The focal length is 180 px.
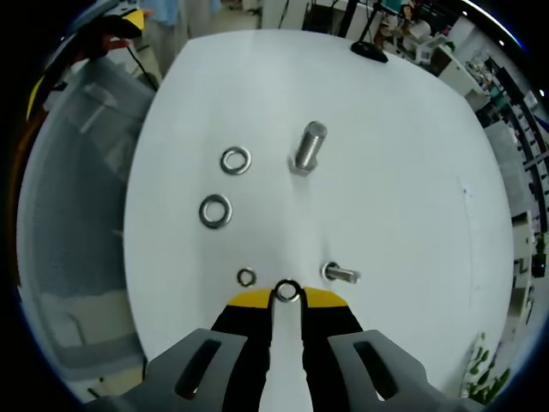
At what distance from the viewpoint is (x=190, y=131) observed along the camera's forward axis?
7.79 inches

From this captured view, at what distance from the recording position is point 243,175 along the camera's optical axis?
0.623ft

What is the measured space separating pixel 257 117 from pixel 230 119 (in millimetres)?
35

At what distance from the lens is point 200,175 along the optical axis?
18.6cm

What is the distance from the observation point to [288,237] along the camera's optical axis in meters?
0.179

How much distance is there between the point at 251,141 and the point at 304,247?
0.133m

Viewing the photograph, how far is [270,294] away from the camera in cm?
9.3

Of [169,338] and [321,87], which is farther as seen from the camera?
[321,87]

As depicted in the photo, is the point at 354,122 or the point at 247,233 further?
the point at 354,122

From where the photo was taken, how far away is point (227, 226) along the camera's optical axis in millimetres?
176

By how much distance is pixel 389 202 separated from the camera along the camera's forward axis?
0.653 feet

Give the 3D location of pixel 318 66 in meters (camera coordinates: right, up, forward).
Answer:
(0.069, 0.263, 0.253)

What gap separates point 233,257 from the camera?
17.0cm

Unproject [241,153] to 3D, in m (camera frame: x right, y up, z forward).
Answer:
(-0.045, 0.064, 0.195)

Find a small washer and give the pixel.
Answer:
(286,291)

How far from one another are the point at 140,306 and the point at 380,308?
0.931 ft

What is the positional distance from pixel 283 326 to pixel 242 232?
4.16 inches

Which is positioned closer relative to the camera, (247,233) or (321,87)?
(247,233)
